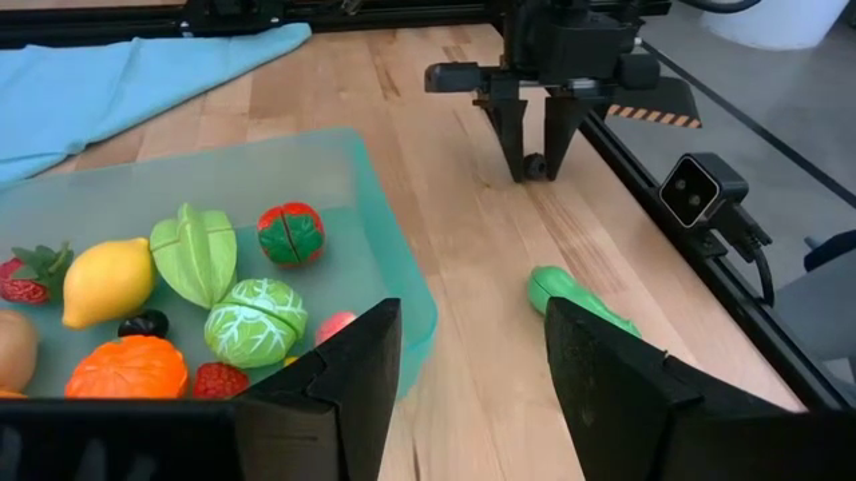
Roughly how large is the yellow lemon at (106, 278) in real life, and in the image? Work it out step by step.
Actual span ~ 4.6 cm
Edge pixels: (103, 244), (111, 320)
Apparent span = sqrt((111 - 103)**2 + (320 - 244)**2) = 76 px
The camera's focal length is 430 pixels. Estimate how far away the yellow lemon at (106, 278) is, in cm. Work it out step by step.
Distance from the camera = focal length * actual span / apparent span = 430 * 4.6 / 76 = 26.0 cm
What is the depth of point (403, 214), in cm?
34.8
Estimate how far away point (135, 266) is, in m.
0.26
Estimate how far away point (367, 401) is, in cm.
7.9
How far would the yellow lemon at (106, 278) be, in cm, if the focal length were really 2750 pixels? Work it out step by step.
Distance from the camera = focal length * actual span / apparent span = 2750 * 4.6 / 76 = 166.4 cm
